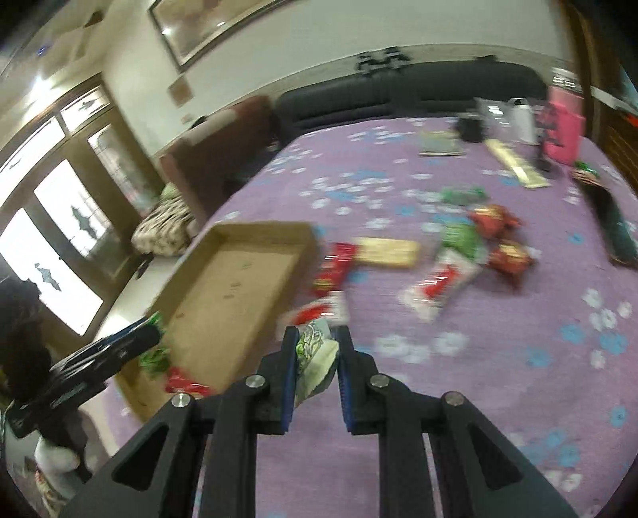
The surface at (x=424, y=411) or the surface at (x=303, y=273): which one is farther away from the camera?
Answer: The surface at (x=303, y=273) is the more distant one.
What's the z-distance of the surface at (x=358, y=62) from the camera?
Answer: It's roughly 1.067 m from the lens.
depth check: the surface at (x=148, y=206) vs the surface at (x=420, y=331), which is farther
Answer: The surface at (x=148, y=206) is further away.
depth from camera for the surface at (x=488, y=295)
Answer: 0.190 m.
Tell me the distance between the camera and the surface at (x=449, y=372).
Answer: It's 0.163 m away.
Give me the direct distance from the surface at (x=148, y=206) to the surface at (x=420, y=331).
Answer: ~3.478 m
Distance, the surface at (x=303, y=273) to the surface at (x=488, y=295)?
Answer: That's roughly 0.202 m.
